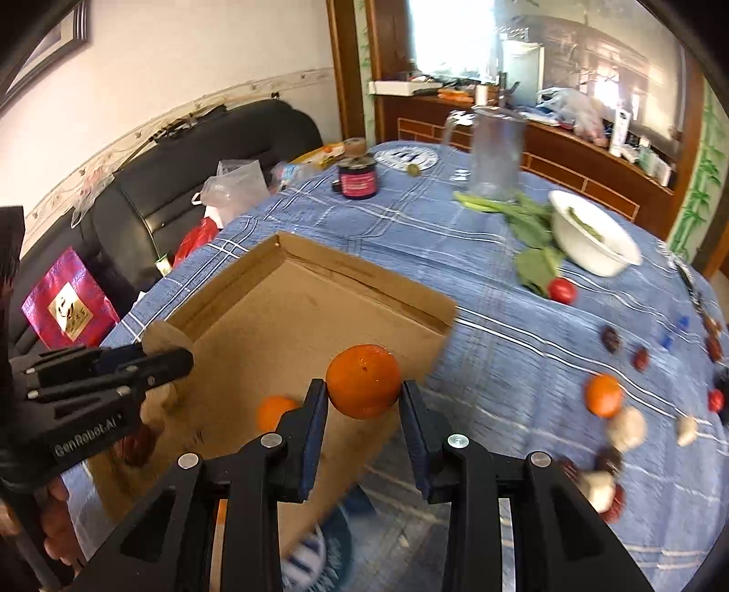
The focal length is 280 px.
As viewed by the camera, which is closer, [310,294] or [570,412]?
[570,412]

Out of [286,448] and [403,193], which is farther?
[403,193]

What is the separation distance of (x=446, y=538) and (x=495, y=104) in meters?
1.136

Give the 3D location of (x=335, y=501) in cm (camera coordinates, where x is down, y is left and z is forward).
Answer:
(9.9, 1.3, 12.4)

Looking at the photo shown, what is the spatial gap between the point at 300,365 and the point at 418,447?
155 millimetres

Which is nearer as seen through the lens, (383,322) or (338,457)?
(338,457)

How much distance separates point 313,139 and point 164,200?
2.415 ft

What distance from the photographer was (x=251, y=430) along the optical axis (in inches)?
7.12

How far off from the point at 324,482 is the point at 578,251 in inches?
13.74

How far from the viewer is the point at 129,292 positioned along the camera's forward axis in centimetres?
76.1

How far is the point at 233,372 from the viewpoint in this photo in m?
0.214

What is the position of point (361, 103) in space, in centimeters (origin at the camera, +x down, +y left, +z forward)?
(-109.6, -0.7, 115.6)

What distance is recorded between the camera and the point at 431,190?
15.60 inches

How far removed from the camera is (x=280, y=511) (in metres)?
0.144

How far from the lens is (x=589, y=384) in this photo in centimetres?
16.8

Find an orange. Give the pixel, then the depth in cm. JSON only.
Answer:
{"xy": [364, 380], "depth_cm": 10.6}

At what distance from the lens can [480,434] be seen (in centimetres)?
16.9

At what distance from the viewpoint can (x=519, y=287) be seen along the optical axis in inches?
9.69
